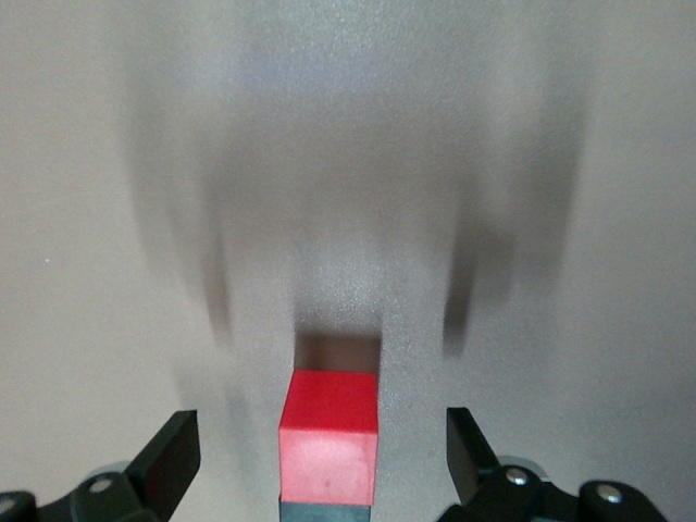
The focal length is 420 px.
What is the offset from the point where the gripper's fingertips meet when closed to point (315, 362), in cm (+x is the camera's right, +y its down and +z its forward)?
(-0.3, -1.9, 1.0)

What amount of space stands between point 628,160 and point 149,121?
6.39 inches

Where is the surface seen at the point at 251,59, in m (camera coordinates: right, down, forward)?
(-0.032, -0.066, 0.135)

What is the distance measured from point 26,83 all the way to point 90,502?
0.134 meters

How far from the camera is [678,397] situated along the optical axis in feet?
0.564

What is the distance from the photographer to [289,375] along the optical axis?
0.178m

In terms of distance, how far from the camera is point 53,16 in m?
0.133

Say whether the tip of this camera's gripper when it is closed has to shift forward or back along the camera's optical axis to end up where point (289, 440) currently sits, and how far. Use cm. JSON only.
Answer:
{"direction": "back", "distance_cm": 2.1}

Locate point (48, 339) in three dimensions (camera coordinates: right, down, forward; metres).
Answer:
(-0.129, 0.033, 0.178)

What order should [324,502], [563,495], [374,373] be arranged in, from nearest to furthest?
[563,495]
[324,502]
[374,373]

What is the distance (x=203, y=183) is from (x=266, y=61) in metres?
0.047

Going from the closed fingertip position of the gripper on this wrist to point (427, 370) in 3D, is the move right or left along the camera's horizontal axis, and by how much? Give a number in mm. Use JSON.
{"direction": "right", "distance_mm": 43}

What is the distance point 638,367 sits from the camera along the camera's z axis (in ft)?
0.550

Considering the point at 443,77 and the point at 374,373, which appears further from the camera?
the point at 374,373

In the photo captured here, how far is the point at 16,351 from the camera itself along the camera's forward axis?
181 mm

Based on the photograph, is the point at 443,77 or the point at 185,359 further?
the point at 185,359

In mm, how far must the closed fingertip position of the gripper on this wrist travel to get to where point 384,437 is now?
40

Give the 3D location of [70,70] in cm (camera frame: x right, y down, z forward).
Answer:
(-9.3, -6.4, 13.9)

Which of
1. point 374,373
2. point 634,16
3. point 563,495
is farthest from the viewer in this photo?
point 374,373

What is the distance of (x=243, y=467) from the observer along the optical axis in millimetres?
197

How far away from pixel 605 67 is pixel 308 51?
0.093 m

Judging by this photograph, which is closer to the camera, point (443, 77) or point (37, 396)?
point (443, 77)

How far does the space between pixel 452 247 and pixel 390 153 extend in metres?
0.041

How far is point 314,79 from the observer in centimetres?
13.6

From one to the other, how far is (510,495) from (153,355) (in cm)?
14.6

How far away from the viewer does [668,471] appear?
18.6cm

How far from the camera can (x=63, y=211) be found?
157mm
